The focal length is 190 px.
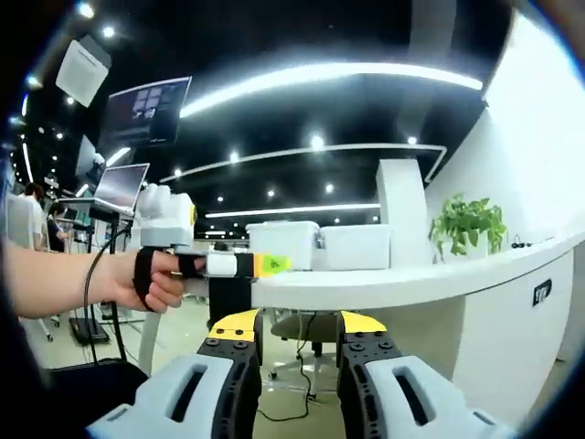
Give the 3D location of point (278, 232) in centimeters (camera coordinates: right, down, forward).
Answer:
(-13.3, 7.2, 111.5)

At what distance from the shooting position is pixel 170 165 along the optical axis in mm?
3468

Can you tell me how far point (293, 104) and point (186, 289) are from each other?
2.850 m

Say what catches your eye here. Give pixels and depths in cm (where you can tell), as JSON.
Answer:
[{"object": "dark bag", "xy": [81, 384]}, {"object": "black fixture", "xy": [230, 294], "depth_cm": 18.5}, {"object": "white desk", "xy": [410, 280]}]

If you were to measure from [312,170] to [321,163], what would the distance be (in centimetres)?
29.2

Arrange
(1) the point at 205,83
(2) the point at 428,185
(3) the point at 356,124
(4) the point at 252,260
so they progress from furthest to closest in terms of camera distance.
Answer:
1. (2) the point at 428,185
2. (3) the point at 356,124
3. (1) the point at 205,83
4. (4) the point at 252,260

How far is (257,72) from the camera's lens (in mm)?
1871

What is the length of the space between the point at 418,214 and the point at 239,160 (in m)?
3.408

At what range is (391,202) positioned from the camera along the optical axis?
3.024 metres

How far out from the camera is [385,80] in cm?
188.8

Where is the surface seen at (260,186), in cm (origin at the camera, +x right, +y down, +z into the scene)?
(-96.1, -79.6, 439.0)

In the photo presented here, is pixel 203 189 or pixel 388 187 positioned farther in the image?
pixel 203 189

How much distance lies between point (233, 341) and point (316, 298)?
4.77 inches

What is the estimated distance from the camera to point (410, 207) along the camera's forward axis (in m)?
2.939

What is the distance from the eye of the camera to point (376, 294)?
167 millimetres

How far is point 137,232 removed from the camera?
0.530 ft

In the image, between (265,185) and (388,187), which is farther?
(265,185)

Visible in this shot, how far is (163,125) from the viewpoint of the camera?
0.665 m
